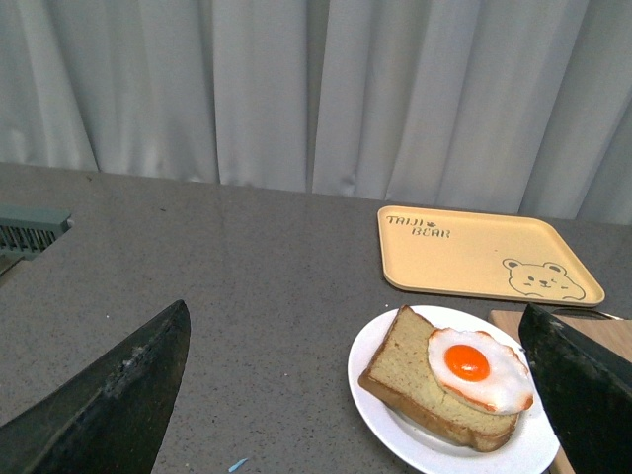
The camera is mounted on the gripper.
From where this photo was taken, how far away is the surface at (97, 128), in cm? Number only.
76.1
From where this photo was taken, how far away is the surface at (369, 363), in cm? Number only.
37.4
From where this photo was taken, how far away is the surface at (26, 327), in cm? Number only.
44.6
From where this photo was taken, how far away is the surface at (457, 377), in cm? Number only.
34.3
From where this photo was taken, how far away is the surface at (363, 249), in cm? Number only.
62.2
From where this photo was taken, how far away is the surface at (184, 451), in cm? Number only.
33.7
